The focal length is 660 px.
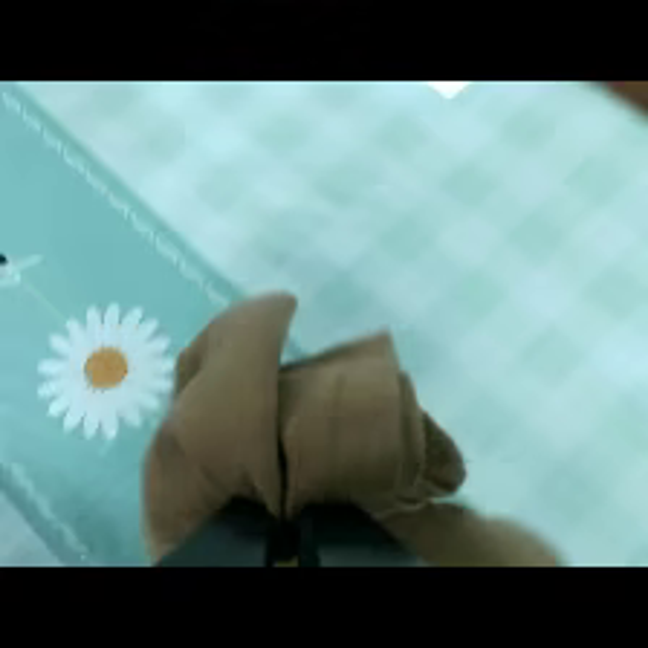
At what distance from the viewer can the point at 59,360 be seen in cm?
58.4

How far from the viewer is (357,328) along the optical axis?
1.819 feet

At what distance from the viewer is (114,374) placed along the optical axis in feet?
1.88

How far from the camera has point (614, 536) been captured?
0.48 m

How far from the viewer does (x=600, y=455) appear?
19.61 inches

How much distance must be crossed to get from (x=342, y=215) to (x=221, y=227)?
0.362ft

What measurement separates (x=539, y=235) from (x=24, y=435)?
468 mm

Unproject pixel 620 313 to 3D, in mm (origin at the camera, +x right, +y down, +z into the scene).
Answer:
(271, -37, 531)

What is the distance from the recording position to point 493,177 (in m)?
0.58

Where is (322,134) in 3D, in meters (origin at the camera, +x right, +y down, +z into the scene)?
(0.038, -0.211, 0.620)

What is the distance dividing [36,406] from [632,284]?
50.6cm

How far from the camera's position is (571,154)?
0.58 m

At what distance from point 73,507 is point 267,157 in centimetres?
35.4

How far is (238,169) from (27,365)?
0.26m

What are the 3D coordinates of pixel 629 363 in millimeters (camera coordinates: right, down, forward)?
(270, 2, 517)

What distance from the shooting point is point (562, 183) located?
57.2 cm

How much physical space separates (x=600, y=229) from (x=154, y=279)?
38.4 cm

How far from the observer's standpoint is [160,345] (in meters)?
0.58
